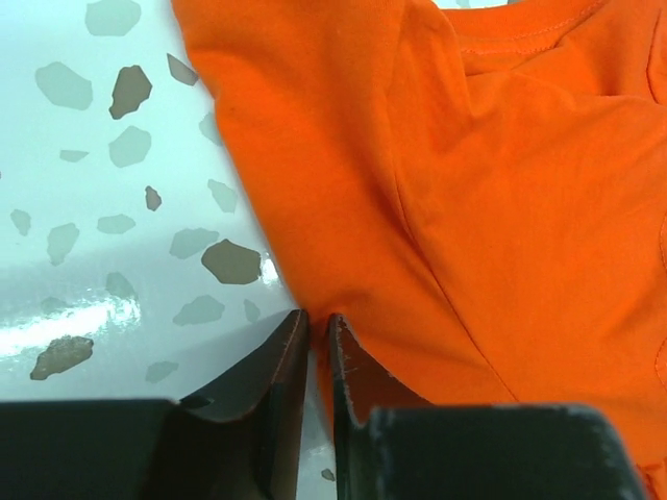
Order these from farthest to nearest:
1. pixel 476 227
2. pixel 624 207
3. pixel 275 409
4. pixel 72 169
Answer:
pixel 624 207 > pixel 476 227 > pixel 72 169 > pixel 275 409

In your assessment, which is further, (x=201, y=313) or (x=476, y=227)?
(x=476, y=227)

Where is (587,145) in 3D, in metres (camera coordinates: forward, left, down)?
(0.182, -0.112, -0.049)

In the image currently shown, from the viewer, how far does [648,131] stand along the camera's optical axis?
0.19 metres

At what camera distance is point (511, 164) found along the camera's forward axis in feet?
0.56

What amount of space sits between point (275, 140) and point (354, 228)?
0.04m

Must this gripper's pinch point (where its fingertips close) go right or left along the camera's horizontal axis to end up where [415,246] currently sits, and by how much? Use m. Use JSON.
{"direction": "right", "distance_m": 0.037}

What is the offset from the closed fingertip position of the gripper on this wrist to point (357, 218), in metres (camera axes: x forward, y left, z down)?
(0.005, -0.015, -0.038)

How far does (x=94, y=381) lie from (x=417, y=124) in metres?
0.15

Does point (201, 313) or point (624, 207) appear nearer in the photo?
point (201, 313)

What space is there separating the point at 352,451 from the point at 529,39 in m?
0.20

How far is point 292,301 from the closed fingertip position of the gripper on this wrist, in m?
0.01

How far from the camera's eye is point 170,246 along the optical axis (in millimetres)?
142

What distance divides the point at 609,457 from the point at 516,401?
0.15m

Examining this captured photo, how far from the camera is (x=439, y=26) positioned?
0.16 metres

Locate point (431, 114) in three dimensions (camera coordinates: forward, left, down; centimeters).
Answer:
(16.1, -3.6, -5.5)

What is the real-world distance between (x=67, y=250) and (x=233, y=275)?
2.14 inches

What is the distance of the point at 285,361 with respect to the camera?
0.316ft

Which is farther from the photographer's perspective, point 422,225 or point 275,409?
point 422,225

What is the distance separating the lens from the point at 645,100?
0.19m

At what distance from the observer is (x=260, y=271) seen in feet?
0.49

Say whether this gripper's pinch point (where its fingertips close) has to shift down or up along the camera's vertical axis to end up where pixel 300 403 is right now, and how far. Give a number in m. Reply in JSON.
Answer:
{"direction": "down", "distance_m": 0.022}

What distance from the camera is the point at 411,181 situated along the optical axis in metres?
0.15

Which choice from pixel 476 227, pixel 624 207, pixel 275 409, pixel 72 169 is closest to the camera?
pixel 275 409

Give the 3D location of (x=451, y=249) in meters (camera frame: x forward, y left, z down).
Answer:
(0.158, -0.043, -0.002)

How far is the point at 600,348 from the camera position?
0.585 ft

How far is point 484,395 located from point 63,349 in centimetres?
15.2
